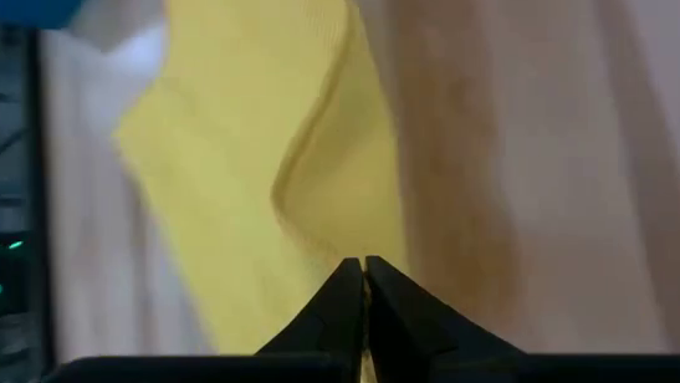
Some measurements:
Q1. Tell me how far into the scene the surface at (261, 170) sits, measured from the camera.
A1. 26.7 centimetres

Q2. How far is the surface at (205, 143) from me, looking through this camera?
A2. 30.5 centimetres

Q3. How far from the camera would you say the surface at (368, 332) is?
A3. 8.9 centimetres

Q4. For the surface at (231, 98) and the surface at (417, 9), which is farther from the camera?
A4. the surface at (231, 98)

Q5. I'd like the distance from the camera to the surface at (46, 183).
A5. 49.5 centimetres

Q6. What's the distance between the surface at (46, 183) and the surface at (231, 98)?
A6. 36.7 centimetres

